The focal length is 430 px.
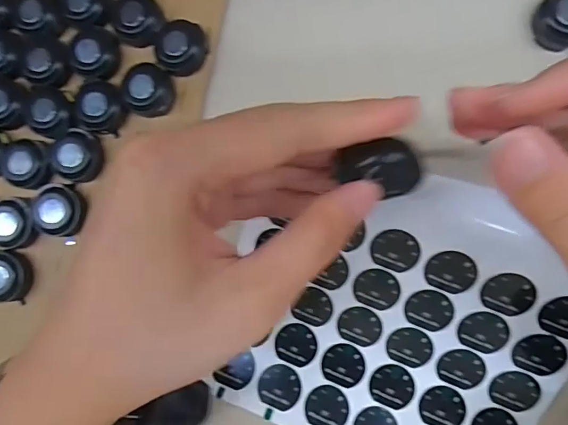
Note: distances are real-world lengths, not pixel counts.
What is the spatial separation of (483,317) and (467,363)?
2.9cm

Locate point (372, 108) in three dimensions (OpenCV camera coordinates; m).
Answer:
(0.028, -0.033, 0.136)

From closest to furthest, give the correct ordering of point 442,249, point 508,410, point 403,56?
1. point 442,249
2. point 508,410
3. point 403,56

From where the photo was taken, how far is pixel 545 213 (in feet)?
0.41

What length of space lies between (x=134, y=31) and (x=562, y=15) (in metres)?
0.23

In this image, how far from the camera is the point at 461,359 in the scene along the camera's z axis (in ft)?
0.74

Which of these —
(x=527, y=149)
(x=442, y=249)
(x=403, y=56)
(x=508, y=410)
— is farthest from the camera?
(x=403, y=56)

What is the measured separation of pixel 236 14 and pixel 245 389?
21.8cm

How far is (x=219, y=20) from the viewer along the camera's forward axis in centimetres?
25.4

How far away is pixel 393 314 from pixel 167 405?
120 mm

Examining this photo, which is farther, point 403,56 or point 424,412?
point 403,56

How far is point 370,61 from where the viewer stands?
0.27 metres

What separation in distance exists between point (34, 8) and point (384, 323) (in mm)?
274

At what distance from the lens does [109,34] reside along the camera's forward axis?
0.842ft

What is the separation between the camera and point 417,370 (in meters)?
0.23

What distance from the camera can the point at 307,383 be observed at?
0.787 ft

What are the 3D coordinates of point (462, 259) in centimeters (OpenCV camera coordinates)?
(8.6, 2.3, 20.5)

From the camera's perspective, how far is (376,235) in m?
0.21

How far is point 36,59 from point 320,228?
0.720ft

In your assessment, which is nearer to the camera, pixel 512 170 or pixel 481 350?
pixel 512 170

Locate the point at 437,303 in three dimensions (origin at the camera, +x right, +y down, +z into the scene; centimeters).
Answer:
(7.8, 4.6, 21.8)

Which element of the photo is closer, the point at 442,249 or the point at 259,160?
the point at 259,160

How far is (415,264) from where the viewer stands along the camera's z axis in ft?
0.70
